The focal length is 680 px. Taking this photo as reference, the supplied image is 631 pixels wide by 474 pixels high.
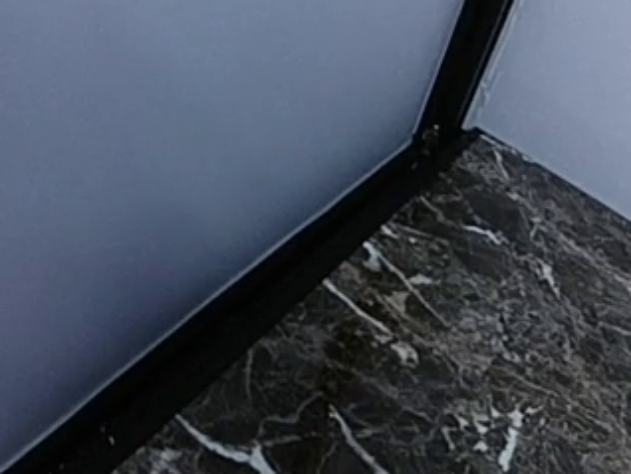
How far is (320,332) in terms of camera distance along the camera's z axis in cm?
35.1

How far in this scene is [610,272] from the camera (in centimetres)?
43.9

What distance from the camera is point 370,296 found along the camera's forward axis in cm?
37.6

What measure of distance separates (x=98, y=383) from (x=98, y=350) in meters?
0.03

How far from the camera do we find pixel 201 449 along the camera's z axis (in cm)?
28.7

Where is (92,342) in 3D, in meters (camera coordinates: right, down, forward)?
(-0.107, 0.050, 0.311)

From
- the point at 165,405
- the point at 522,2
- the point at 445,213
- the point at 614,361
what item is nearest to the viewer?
the point at 165,405

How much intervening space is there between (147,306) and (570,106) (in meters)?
0.36

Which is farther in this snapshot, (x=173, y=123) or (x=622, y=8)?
(x=622, y=8)

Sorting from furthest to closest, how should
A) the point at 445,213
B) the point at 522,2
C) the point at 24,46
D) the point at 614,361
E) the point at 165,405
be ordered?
the point at 522,2 > the point at 445,213 > the point at 614,361 > the point at 165,405 > the point at 24,46

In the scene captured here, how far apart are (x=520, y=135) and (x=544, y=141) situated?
0.02 meters

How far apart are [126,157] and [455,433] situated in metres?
0.20

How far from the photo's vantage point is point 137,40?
23.0cm

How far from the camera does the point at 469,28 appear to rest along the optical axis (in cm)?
50.9

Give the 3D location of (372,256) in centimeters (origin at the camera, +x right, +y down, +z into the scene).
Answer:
(3.3, 1.2, 40.0)

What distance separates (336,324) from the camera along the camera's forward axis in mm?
355

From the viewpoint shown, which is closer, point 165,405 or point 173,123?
point 173,123

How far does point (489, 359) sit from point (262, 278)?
135 millimetres

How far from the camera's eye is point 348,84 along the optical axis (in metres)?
0.41

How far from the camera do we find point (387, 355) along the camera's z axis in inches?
13.68

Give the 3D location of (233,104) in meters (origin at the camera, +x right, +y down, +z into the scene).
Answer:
(-0.038, -0.061, 0.309)

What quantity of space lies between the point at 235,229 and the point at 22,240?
0.519ft

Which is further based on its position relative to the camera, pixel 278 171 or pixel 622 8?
pixel 622 8
